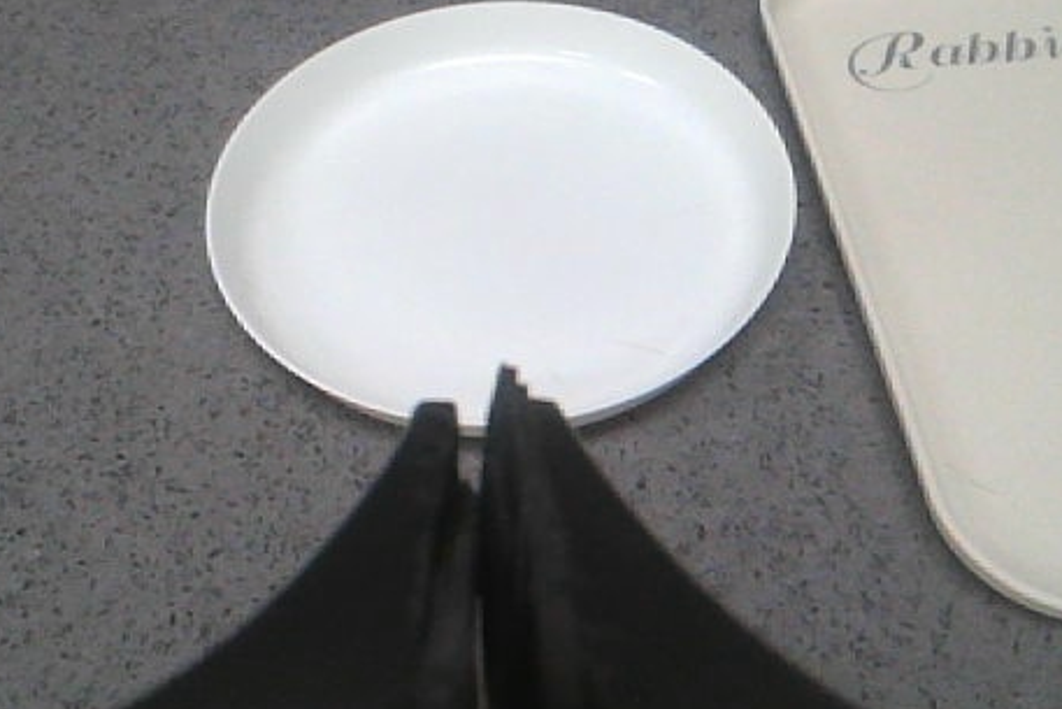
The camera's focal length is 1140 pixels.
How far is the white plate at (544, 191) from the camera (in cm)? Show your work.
Actual size: about 18.1 cm
Opposite edges: (207, 240), (793, 190)
Size in the image = sqrt((793 - 207)^2 + (240 - 190)^2) = 588 px
Distance = focal length * actual size / size in the image = 1140 * 18.1 / 588 = 35.1 cm
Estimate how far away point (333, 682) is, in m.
0.065
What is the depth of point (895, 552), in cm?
28.8
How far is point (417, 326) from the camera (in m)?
0.346
